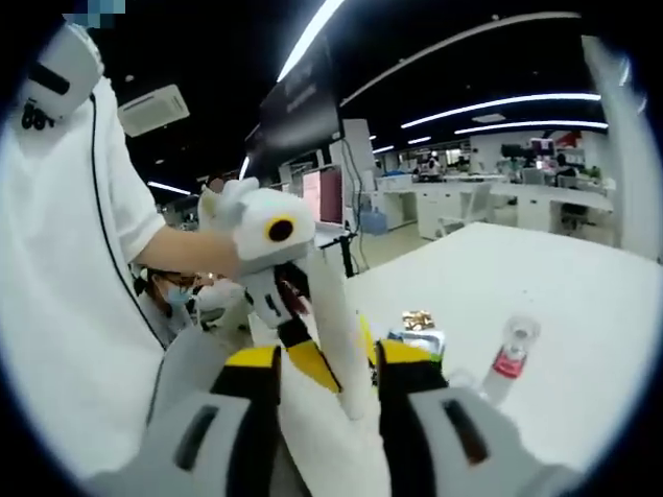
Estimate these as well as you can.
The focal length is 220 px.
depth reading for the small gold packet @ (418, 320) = 43cm
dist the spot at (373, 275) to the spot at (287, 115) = 66cm
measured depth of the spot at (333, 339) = 13cm
